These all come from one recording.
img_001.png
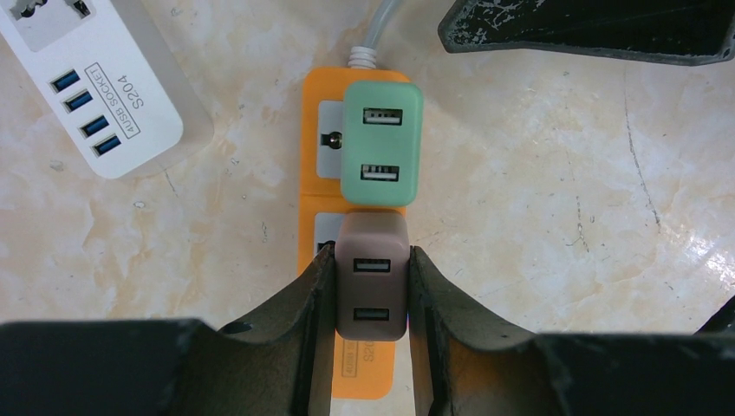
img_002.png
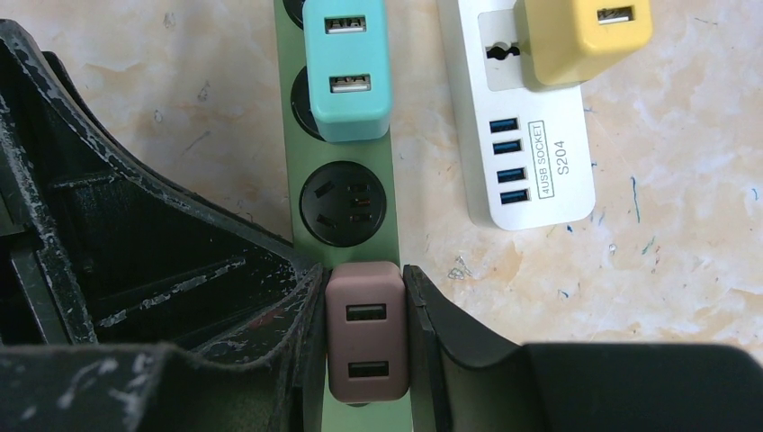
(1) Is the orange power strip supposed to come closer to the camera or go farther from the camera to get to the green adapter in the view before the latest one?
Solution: closer
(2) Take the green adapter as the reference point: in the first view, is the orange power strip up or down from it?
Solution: down
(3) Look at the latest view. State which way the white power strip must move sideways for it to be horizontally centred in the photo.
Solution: left
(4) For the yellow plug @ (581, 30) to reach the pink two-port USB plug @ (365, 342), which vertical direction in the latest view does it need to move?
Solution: down
